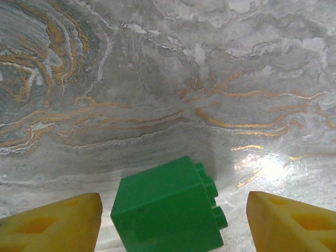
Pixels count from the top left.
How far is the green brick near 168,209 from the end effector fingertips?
About 1.3 centimeters.
